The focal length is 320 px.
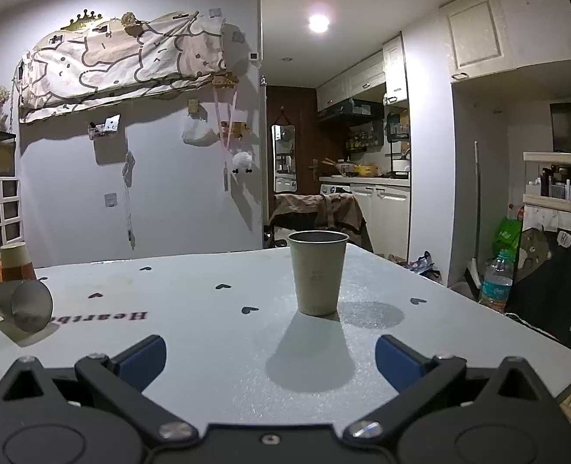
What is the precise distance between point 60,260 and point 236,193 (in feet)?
2.839

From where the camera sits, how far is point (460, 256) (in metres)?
1.687

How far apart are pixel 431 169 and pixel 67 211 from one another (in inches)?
77.10

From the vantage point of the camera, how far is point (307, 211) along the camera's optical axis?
1435 millimetres

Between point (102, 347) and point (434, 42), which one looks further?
point (434, 42)

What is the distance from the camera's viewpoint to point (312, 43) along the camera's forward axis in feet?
7.302

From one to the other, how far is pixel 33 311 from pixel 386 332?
48.2 centimetres

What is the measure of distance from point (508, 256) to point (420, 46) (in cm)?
135.8

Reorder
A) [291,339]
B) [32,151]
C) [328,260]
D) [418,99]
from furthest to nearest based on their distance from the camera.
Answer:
[418,99] > [32,151] > [328,260] > [291,339]

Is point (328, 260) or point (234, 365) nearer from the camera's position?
point (234, 365)

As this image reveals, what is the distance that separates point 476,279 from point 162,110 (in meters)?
1.791

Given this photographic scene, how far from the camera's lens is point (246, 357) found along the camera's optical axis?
0.326 meters

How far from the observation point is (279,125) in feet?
11.560

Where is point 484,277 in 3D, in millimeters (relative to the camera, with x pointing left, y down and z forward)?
(-1049, 220, 1456)

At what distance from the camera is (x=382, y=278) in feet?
1.887

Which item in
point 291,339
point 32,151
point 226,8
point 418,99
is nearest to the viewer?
point 291,339

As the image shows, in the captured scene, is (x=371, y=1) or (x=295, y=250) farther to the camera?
(x=371, y=1)

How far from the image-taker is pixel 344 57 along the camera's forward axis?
8.129 ft

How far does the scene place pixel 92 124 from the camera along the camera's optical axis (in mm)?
1152

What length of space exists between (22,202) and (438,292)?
1591mm

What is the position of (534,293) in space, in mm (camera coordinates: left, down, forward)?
(-1192, 263, 1182)

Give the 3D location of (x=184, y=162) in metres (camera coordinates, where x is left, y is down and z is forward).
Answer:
(0.423, -0.299, 1.305)

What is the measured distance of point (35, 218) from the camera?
1.138m
